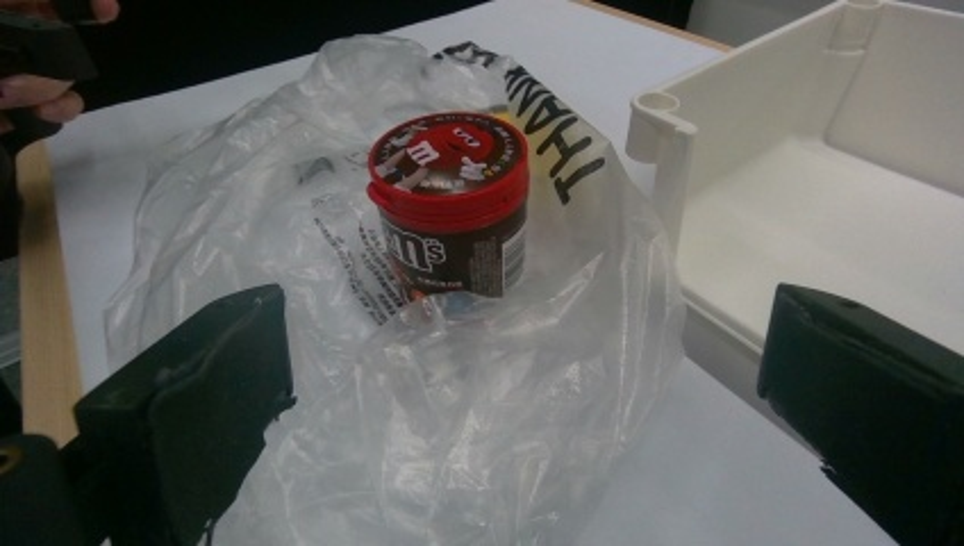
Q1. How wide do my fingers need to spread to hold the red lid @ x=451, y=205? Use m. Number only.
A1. 0.060

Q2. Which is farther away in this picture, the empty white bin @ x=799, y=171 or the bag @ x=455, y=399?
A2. empty white bin

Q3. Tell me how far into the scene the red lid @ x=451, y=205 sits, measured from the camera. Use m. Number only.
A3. 0.176

